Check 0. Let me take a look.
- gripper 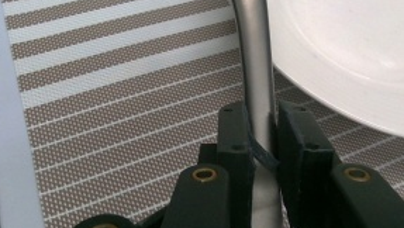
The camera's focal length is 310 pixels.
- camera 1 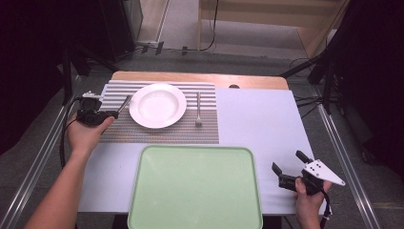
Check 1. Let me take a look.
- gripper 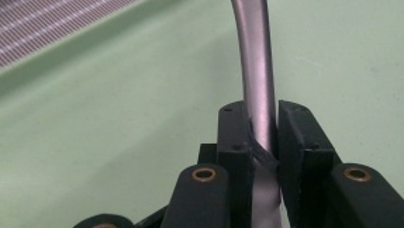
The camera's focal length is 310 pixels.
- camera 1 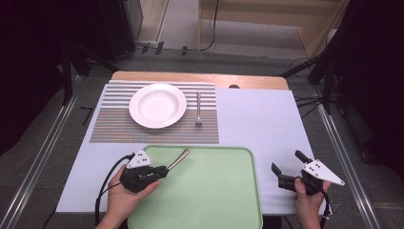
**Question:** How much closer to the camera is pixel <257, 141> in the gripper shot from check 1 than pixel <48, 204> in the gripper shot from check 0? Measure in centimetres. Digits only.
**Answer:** 5.8

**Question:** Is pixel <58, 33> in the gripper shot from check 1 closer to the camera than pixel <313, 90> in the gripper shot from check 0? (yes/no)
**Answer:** No.

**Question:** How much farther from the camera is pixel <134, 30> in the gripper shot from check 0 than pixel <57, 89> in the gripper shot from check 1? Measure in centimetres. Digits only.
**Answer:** 4.9

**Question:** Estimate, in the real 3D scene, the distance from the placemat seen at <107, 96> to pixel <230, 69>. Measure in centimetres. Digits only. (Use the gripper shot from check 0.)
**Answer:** 7.4

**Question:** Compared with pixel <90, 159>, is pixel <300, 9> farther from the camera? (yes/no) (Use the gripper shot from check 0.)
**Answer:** Yes.

